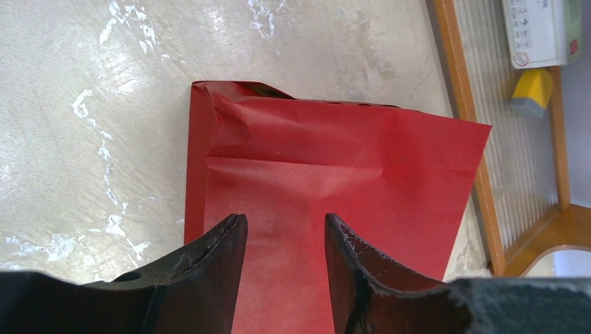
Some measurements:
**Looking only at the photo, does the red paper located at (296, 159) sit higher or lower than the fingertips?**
higher

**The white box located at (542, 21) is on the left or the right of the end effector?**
right

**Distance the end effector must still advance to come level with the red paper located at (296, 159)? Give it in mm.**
~44 millimeters

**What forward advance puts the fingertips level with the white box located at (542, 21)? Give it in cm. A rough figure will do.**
~23 centimeters

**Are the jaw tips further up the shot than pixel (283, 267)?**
yes

